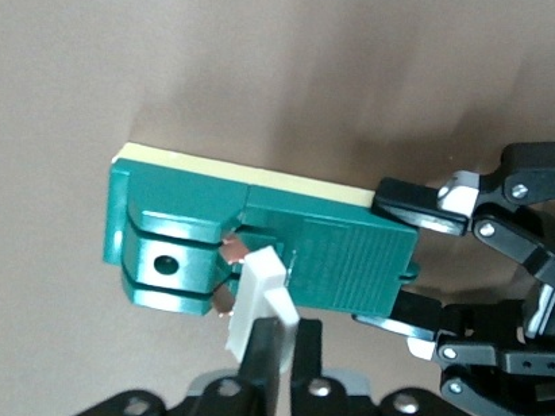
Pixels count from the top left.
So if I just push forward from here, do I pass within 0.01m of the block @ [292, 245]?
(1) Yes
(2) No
2
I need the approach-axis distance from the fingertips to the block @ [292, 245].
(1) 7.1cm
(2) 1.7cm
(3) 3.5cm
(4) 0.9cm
3
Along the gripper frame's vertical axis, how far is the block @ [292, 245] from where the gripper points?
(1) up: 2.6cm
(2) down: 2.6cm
1
